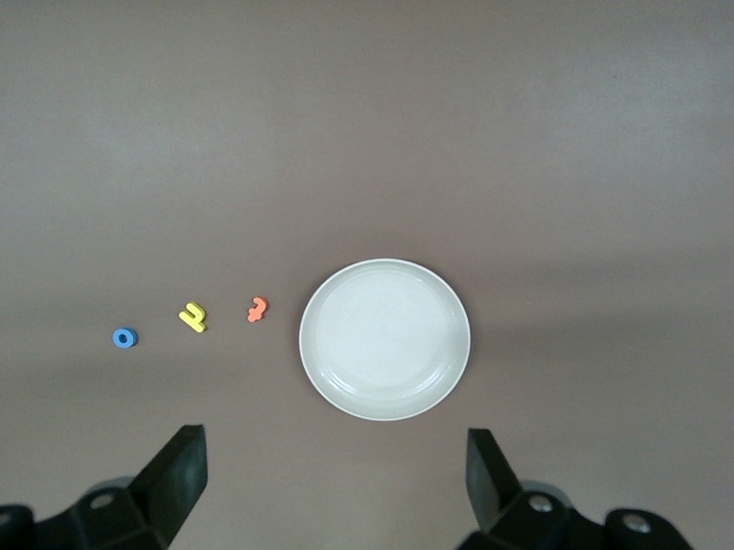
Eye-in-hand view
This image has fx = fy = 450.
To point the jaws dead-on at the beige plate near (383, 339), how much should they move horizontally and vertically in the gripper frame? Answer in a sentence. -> To line the gripper up with the beige plate near (383, 339) in its own frame, it should move 1.2 inches right and 2.3 inches down.
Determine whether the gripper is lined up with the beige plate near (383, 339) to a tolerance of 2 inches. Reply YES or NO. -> NO
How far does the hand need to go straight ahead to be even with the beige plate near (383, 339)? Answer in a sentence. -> The gripper's remaining advance to be level with the beige plate near (383, 339) is 14.4 inches.
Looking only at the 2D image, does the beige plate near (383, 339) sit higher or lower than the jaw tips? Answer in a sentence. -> In the 2D image, the beige plate near (383, 339) appears higher than the jaw tips.
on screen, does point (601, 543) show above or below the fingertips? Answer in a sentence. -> In the shot, point (601, 543) is below the fingertips.
